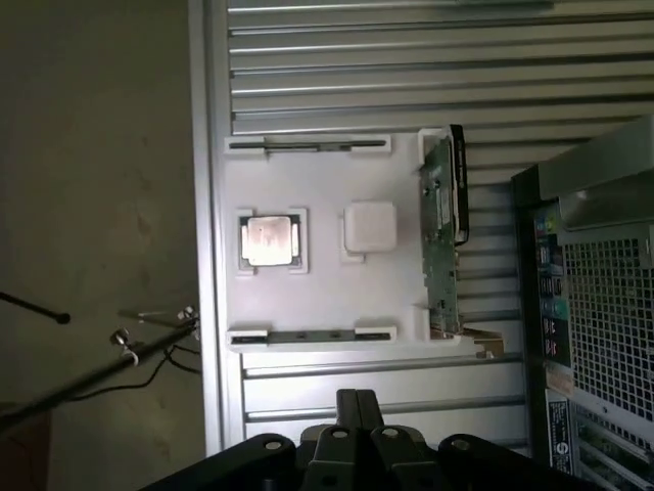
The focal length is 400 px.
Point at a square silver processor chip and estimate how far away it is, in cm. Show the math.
Position in the image: (269, 237)
Edge pixels: (241, 240), (298, 240)
Span in pixels = 298 - 241 = 57 px
Physical span ~ 5.0 cm
Depth = focal length * physical span / span in pixels = 400 * 5.0 / 57 = 35.1 cm
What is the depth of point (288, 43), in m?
0.379
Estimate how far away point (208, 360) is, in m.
0.366
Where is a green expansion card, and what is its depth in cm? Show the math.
Position in the image: (444, 179)
Edge pixels: (441, 132), (448, 333)
Span in pixels = sqrt((448 - 441)**2 + (333 - 132)**2) = 201 px
Physical span ~ 15.7 cm
Depth = focal length * physical span / span in pixels = 400 * 15.7 / 201 = 31.2 cm
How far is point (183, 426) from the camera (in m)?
1.205
